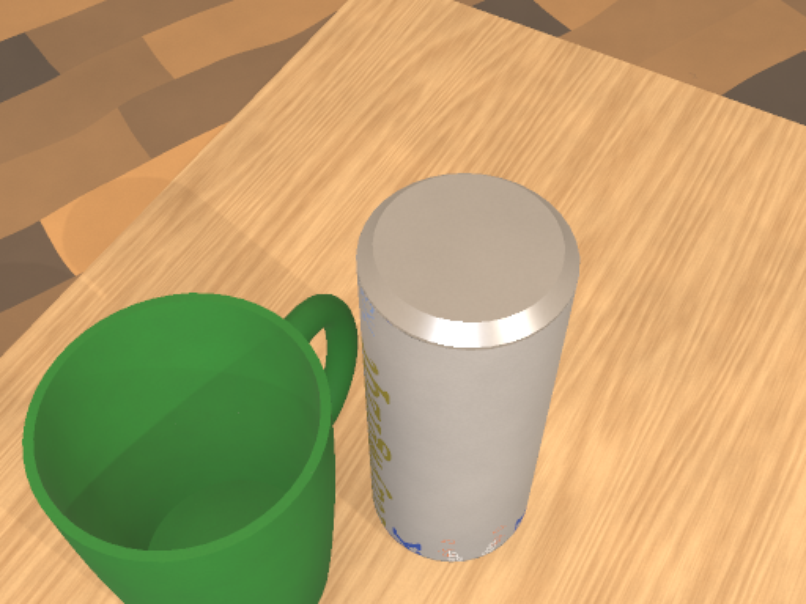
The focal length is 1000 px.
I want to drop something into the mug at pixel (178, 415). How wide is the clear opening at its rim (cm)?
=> About 7cm.
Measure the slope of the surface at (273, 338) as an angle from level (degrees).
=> About 89°.
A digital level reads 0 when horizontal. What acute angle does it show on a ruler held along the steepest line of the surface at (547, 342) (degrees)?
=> About 90°.
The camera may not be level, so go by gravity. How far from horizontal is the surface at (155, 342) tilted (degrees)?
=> About 88°.
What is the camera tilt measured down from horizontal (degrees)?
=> About 54°.
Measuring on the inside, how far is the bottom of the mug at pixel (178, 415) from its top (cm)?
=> About 10cm.
